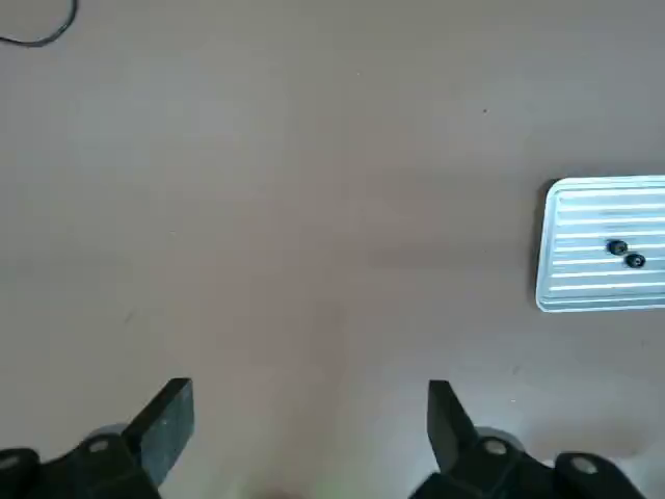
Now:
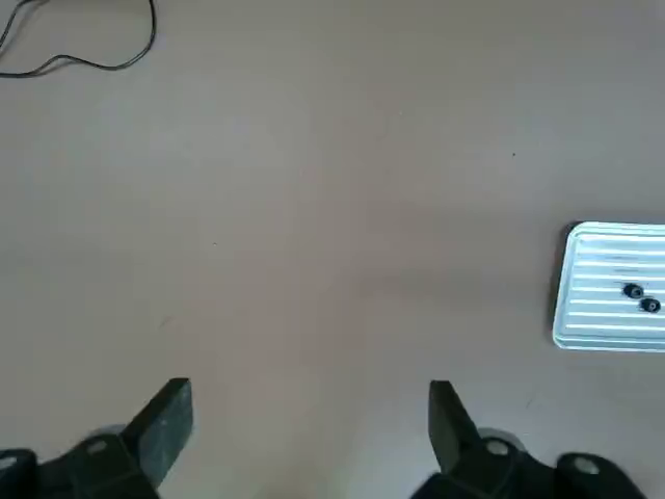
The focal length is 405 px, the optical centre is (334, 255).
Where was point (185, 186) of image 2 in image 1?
[134, 172]
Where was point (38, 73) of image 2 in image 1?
out of view
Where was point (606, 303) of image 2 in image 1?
[589, 262]
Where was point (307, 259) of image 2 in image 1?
[273, 240]
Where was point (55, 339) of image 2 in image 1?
[14, 345]
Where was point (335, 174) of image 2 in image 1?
[294, 146]
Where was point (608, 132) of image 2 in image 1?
[583, 80]
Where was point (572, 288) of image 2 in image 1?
[553, 249]
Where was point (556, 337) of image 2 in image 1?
[540, 301]
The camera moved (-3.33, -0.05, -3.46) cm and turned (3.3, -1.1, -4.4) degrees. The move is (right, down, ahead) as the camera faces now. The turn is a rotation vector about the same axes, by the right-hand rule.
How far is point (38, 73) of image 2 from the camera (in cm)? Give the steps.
In image 1: out of view, so can't triangulate
Depth ≈ 55.0 cm
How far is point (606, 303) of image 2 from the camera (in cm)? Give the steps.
In image 1: (589, 262)
Lens distortion: small
Without the rotation = (589, 262) rotated by (-3.3, 1.1, 4.4) degrees = (599, 306)
Shift in x = 599 - 606 = -7 px, too small to triangulate
Depth ≈ 61.5 cm
